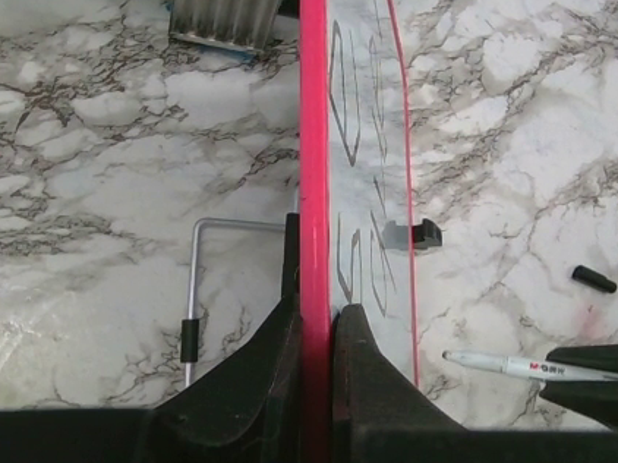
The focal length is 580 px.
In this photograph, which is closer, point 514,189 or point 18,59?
point 18,59

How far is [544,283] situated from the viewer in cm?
45.4

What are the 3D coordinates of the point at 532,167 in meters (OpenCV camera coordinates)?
(0.189, -0.054, 0.474)

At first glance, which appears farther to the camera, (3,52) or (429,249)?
(429,249)

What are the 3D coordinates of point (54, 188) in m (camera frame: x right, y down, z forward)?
(-0.151, -0.026, 0.349)

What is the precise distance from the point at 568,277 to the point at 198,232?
304 mm

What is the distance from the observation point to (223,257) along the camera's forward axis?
14.69 inches

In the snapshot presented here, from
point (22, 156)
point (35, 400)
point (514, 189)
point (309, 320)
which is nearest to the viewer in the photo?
point (309, 320)

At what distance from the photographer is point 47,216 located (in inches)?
13.58

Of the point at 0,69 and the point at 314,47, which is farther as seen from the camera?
the point at 0,69

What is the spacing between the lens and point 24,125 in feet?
1.153

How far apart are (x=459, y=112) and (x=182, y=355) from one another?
0.285 metres

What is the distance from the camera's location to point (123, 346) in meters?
0.343

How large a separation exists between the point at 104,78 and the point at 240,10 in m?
0.097

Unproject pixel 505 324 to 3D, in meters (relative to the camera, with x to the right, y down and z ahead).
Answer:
(0.153, 0.072, 0.434)

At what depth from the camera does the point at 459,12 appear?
1.585 feet

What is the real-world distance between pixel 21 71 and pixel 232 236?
161 millimetres

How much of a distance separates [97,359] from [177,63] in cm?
19.7

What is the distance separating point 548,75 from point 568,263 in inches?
6.69

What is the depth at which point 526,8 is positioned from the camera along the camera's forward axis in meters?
0.511

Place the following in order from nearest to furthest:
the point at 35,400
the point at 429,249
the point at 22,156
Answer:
the point at 35,400
the point at 22,156
the point at 429,249

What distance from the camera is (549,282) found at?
1.497 feet

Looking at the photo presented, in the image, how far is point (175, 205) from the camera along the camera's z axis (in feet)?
1.214
